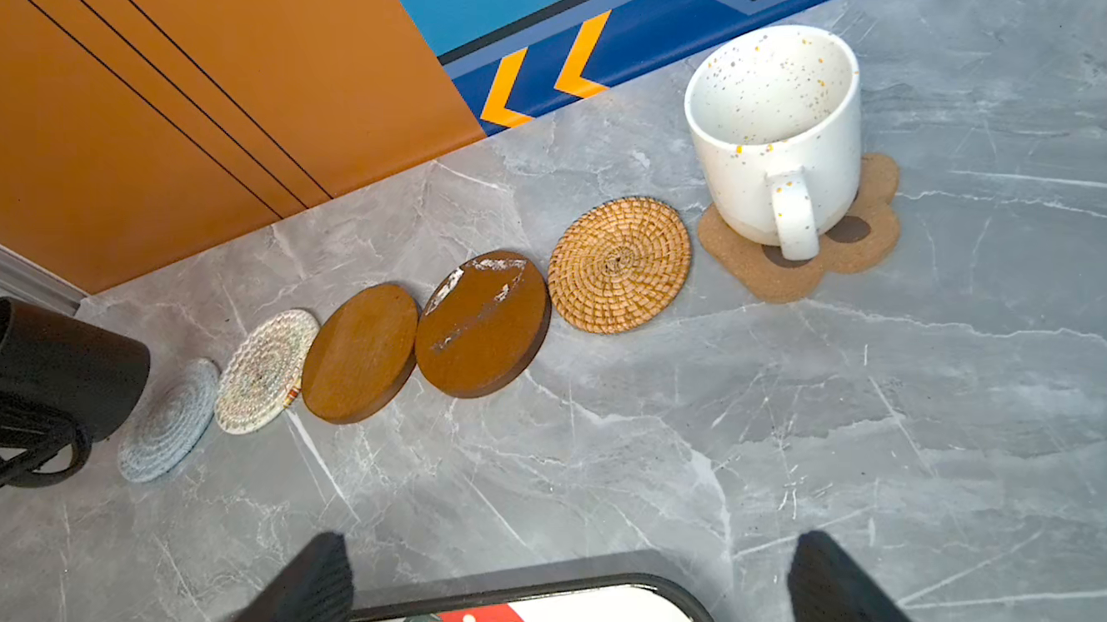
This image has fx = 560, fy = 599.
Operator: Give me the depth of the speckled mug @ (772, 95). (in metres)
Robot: Somewhere near 0.353 m.
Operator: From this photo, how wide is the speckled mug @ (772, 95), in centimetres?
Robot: Close to 8.4 cm.
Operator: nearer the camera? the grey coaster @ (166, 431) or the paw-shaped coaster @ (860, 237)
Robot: Closer: the paw-shaped coaster
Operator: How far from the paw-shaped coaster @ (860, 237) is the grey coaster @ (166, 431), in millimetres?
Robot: roughly 573 mm
